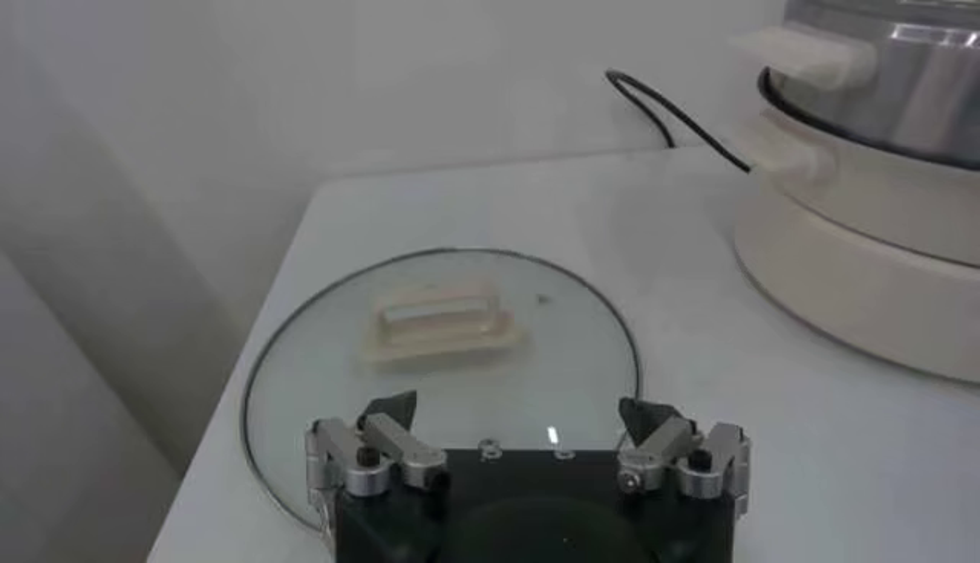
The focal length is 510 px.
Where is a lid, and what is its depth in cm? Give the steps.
Position in the image: (481, 329)
Endpoints: (241, 422), (621, 322)
Span in pixels = √((621 - 241)² + (422 - 322)²) = 393 px
Actual span ≈ 28.0 cm
Depth = focal length × actual span / span in pixels = 510 × 28.0 / 393 = 36.3 cm
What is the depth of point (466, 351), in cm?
37.2
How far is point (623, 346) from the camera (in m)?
0.37
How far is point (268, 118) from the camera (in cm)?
57.0
